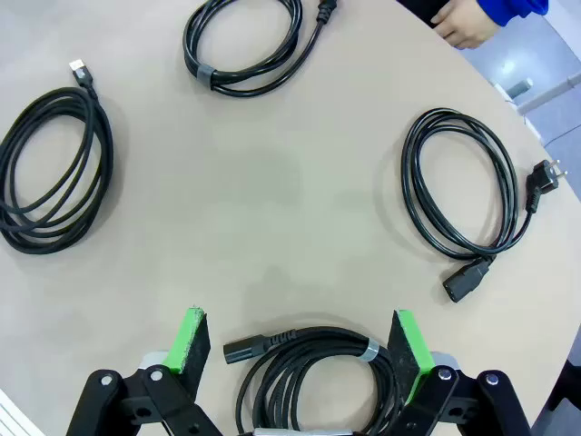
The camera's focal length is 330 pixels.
Between the spot at x=220, y=176 and the spot at x=509, y=68, which is at greater depth? Answer: spot at x=509, y=68
Depth to the spot at x=320, y=366, please. (Unit: millimetres) Digits only. Answer: 250
what depth is the spot at x=374, y=262 at
(Unit: millimetres) Digits only. Answer: 268
What distance is the spot at x=45, y=155 from the camera at? (Unit: millimetres) Digits only. Answer: 230
Distance between the spot at x=311, y=338 and the spot at x=374, y=262 please
(Unit: millimetres) Digits only. Answer: 82
what is distance of the spot at x=35, y=281 to the camera
(Unit: millimetres) Digits only. Answer: 216
Let me check the distance from the spot at x=509, y=68 to the spot at x=220, y=176. (Unit: millimetres) Digits only. Answer: 2097
Please report the distance between the lens and the spot at x=311, y=338. (Unit: millimetres) Digits only. Answer: 239
